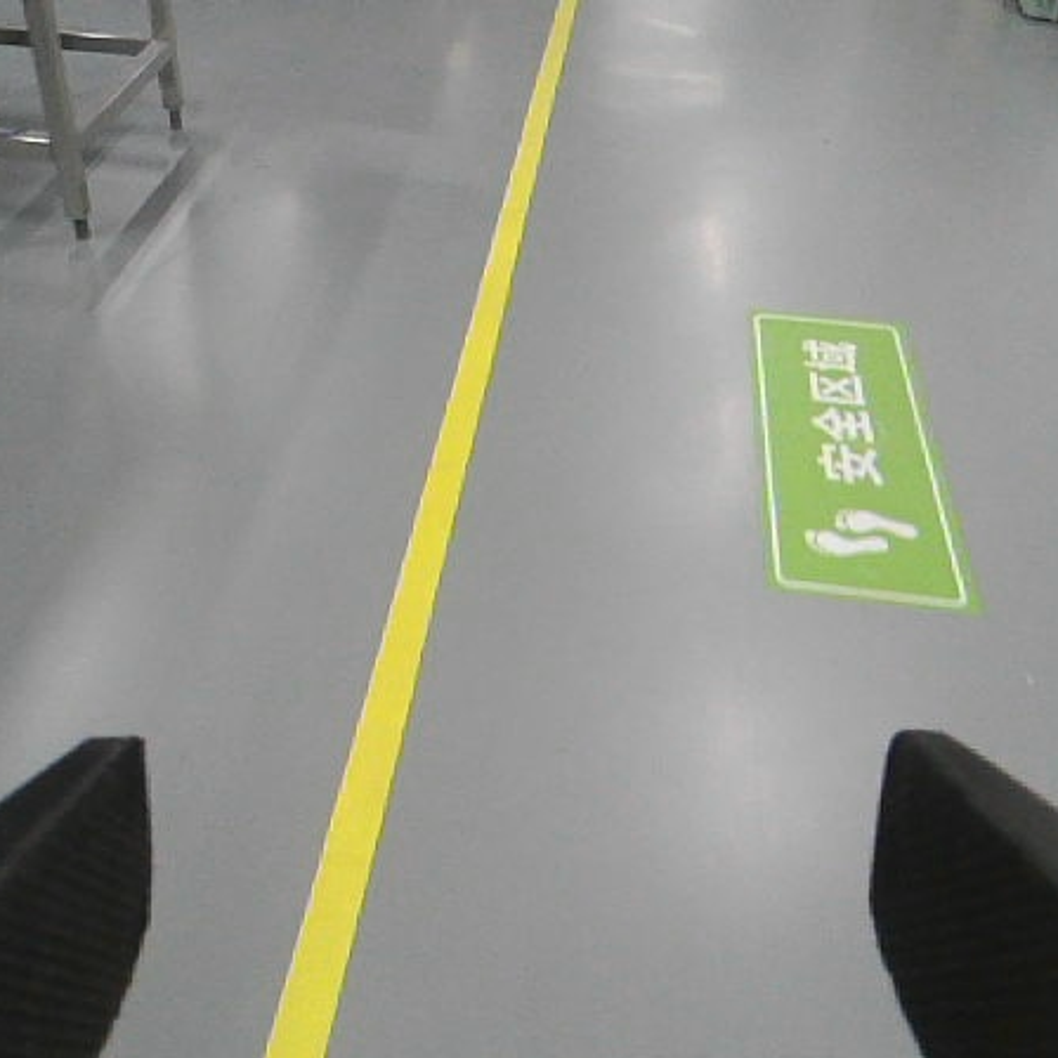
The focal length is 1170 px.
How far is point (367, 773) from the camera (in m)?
1.36
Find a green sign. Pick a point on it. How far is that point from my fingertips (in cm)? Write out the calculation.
Where the fingertips would meet: at (517, 818), depth: about 12.0 cm
Green sign: at (860, 513), depth: about 179.5 cm
Ahead = object depth - fingertip depth = 179.5 - 12.0 = 167.5 cm
Right of the fingertips: about 52.7 cm
Down from the fingertips: about -5.1 cm
Distance = sqrt(ahead^2 + right^2 + down^2) = sqrt(167.5^2 + 52.7^2 + (-5.1)^2) = 175.7 cm
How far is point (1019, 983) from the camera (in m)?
0.09
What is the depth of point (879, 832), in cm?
12.2
